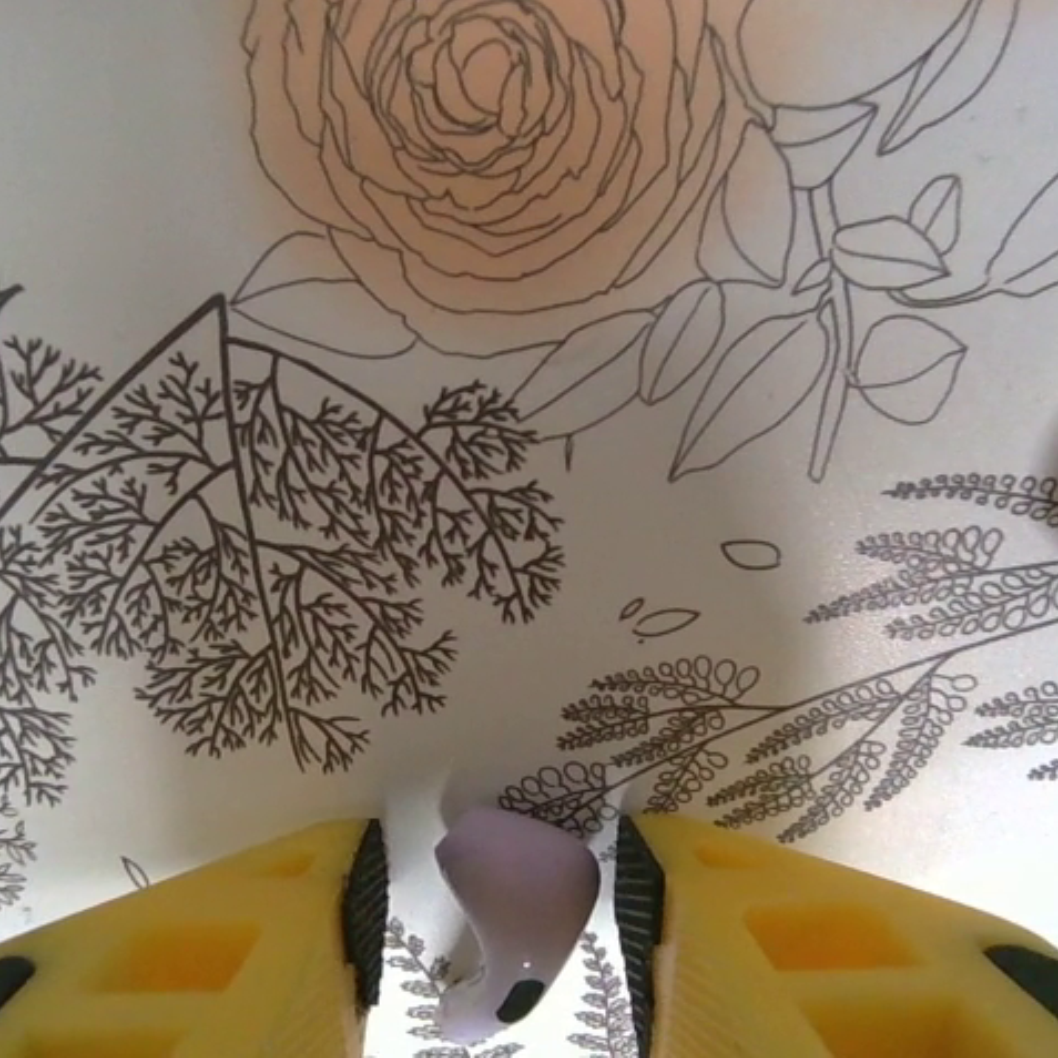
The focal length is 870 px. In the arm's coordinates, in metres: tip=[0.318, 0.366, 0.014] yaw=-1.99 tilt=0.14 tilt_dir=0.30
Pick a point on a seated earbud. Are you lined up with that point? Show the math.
Seated earbud: at (522, 879)
Where the gripper would land: (503, 855)
Error right in the picture ≈ 0.003 m
Error up in the picture ≈ 0.001 m
Picture right, in the arm's axes = (cos(yaw), sin(yaw)) = (cos(-1.99), sin(-1.99)) = (-0.407, -0.913)
Picture up, in the arm's axes = (-sin(yaw), cos(yaw)) = (0.913, -0.407)
Move = error right · picture right + error up · picture up = 0.003 · (-0.407, -0.913) + 0.001 · (0.913, -0.407) = (0.000, -0.003) m
Goal = tip + move = (0.318, 0.366) + (0.000, -0.003) = (0.318, 0.363) m
Length of the move = √(0.000² + (-0.003)²) = 0.003 m
Lined up (within 0.02 m)? 0.003 < 0.02, so yes
